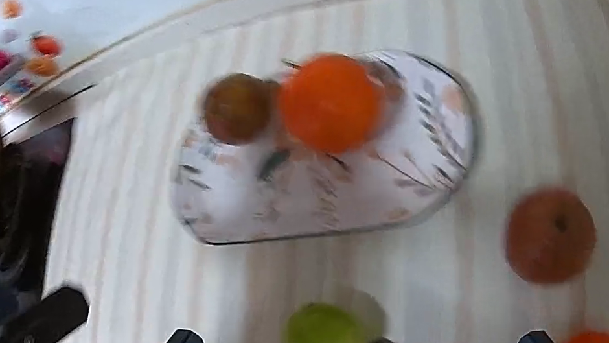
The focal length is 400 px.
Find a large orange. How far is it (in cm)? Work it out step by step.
Position in the image: (330, 102)
Edges: (297, 70), (368, 139)
Apparent size = √((368 - 297)² + (139 - 70)²) = 99 px
Actual size ≈ 7.4 cm
Depth = focal length · actual size / apparent size = 400 · 7.4 / 99 = 29.9 cm
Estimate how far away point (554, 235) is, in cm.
22.1
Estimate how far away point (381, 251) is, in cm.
31.0
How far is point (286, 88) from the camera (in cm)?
28.6
